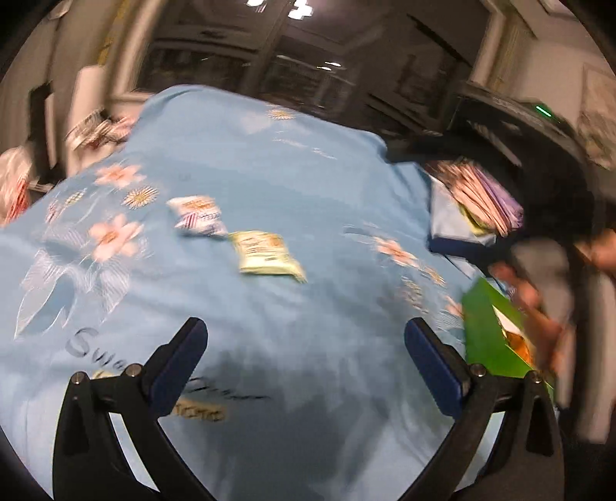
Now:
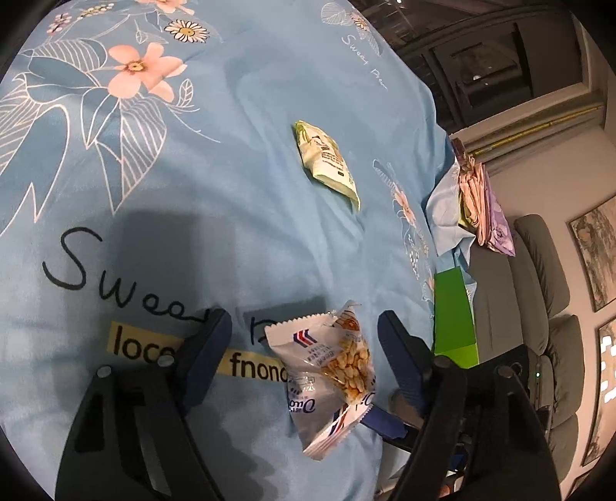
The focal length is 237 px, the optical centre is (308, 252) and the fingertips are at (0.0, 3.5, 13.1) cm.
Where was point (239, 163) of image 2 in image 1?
[180, 282]
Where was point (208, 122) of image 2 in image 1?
[159, 261]
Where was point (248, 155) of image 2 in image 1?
[188, 275]
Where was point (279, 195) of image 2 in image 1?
[213, 295]
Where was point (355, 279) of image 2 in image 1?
[303, 340]
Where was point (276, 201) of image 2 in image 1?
[210, 300]
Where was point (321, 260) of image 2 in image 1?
[256, 333]
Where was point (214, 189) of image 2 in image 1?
[162, 303]
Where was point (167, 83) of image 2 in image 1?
[131, 242]
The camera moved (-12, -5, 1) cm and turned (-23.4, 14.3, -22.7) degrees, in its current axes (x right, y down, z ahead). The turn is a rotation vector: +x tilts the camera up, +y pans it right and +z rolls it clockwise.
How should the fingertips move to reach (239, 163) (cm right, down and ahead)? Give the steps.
Match in image 1: (180, 282)
Lens distortion: too large to triangulate
Depth by eye ≈ 15.9 cm
Right of the camera ≈ -5.1 cm
Down from the camera ≈ -6.5 cm
From the fingertips = (right, down, depth) - fingertips = (-5.1, -6.5, 15.9) - (0.0, 3.5, 13.1) = (-5.1, -10.0, 2.8) cm
Would the fingertips close on that exact spot? no
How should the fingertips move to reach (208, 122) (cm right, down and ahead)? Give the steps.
Match in image 1: (159, 261)
Lens distortion: too large to triangulate
Depth by eye ≈ 14.6 cm
Right of the camera ≈ -7.5 cm
Down from the camera ≈ -9.6 cm
From the fingertips = (right, down, depth) - fingertips = (-7.5, -9.6, 14.6) - (0.0, 3.5, 13.1) = (-7.5, -13.1, 1.5) cm
Would the fingertips close on that exact spot? no
